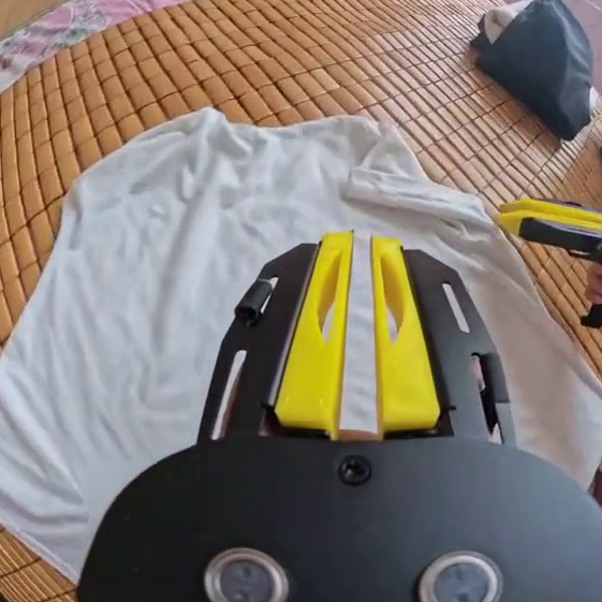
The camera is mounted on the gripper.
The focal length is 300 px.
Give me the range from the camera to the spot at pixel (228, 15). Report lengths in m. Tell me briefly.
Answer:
Measured from the camera, the spot at pixel (228, 15) is 0.303m away.
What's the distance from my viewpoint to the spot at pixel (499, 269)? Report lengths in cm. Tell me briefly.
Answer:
In camera coordinates, the spot at pixel (499, 269) has a depth of 27.6cm.
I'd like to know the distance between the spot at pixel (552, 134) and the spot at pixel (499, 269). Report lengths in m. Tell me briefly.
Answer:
The spot at pixel (552, 134) and the spot at pixel (499, 269) are 0.354m apart.
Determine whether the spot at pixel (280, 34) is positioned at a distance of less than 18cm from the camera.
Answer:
no
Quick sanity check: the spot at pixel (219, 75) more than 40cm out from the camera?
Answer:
no
